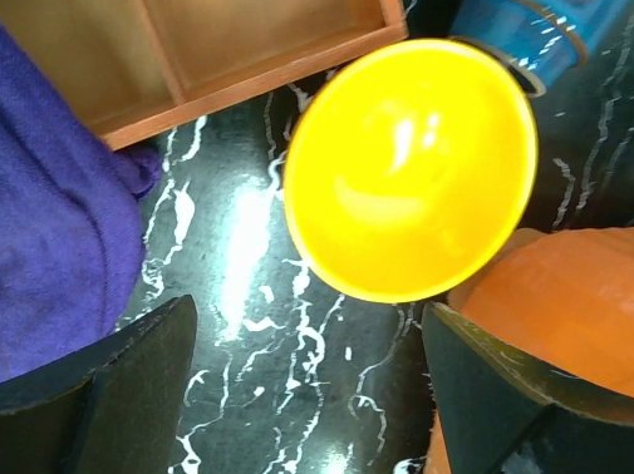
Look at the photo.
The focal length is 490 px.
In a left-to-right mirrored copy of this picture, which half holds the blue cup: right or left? left
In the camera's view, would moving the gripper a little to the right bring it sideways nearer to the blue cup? yes
